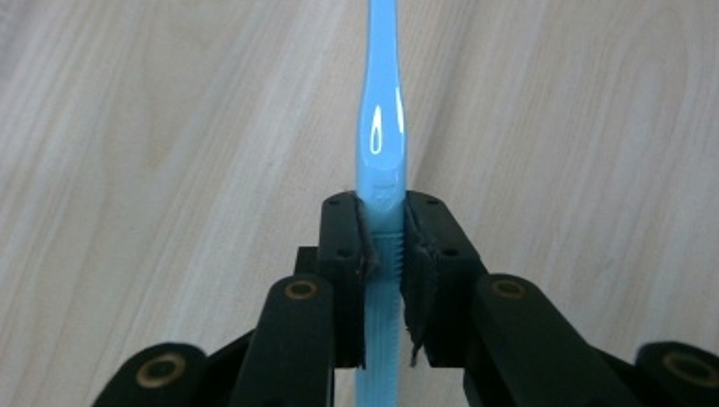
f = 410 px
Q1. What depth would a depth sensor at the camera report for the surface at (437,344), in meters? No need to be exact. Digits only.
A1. 0.08

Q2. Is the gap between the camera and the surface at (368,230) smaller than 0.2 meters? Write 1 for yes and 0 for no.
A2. 1

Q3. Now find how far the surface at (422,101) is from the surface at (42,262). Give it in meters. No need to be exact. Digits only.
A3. 0.17

